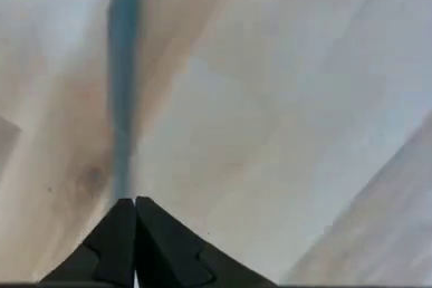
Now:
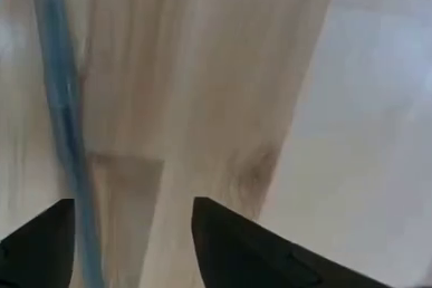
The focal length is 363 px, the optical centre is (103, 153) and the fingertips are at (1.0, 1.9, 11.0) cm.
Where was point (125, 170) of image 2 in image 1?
out of view
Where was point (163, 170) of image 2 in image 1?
[19, 138]
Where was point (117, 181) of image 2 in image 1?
out of view
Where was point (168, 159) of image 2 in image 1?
[24, 130]
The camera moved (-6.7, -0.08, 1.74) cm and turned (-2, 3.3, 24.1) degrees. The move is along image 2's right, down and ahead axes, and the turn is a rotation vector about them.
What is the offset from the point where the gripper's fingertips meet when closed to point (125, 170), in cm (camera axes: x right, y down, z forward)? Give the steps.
In image 1: out of view, so can't triangulate
Depth ≈ 13.3 cm
Right of the camera = (x - centre x) * depth / focal length = (125 - 103) * 13.3 / 363 = 0.8 cm
Down from the camera = (y - centre y) * depth / focal length = (170 - 153) * 13.3 / 363 = 0.6 cm
Offset = (right, down, depth) - fingertips = (0.8, 0.6, 13.3) - (1.0, 1.9, 11.0) = (-0.2, -1.3, 2.3) cm
Between the fingers? no
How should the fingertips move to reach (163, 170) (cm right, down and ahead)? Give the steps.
In image 1: (19, 138)
Lens distortion: small
With the camera's turn undone = (19, 138) rotated by (2, -3.3, -24.1) degrees = (-4, 166)
Parallax in x = -4 - 163 = -167 px
Pixels from centre = -4 - 103 = -107 px
Depth = (focal length * move right - pixels from centre * move ahead) / parallax = (363 * (-6.7) - (-107) * 1.74) / (-167) = (-2432.1 - (-186.18)) / (-167) = -2245.92 / (-167) = 13.4 cm
Right of the camera = (x - centre x) * depth / focal length = (163 - 103) * 13.4 / 363 = 2.2 cm
Down from the camera = (y - centre y) * depth / focal length = (170 - 153) * 13.4 / 363 = 0.6 cm
Offset = (right, down, depth) - fingertips = (2.2, 0.6, 13.4) - (1.0, 1.9, 11.0) = (1.2, -1.3, 2.4) cm
Between the fingers? no
